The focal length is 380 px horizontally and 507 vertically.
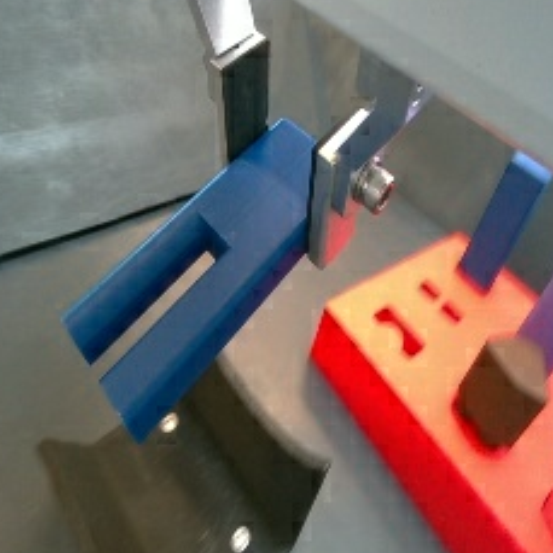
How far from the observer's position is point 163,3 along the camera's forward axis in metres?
0.454

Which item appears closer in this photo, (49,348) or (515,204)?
(49,348)

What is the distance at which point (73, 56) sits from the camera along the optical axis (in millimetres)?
377

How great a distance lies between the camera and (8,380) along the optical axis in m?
0.261

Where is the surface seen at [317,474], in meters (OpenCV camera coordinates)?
(0.022, 0.079, 0.201)

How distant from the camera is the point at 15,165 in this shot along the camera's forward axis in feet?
1.090

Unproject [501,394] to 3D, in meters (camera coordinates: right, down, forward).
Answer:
(0.144, 0.057, 0.245)

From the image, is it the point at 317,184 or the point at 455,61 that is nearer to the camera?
the point at 455,61

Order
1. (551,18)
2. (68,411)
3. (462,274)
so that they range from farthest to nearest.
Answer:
(462,274), (68,411), (551,18)

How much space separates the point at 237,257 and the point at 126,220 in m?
0.309

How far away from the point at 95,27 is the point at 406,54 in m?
0.427

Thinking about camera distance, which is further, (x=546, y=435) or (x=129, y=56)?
(x=129, y=56)

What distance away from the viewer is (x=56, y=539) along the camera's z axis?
21.3 centimetres

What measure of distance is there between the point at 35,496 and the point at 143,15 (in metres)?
0.393

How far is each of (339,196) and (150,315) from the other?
9.86 inches

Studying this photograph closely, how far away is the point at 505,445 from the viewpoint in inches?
9.99

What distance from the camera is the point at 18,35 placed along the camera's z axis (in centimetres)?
34.6

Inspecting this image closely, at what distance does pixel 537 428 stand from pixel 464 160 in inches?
12.61

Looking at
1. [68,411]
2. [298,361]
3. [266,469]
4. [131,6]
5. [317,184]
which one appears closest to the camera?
[317,184]

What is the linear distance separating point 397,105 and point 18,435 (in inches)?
10.61

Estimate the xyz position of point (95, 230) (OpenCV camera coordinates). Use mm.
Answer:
(-185, -35, 377)

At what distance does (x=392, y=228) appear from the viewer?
52.6cm

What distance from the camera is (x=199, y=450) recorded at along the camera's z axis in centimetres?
25.9
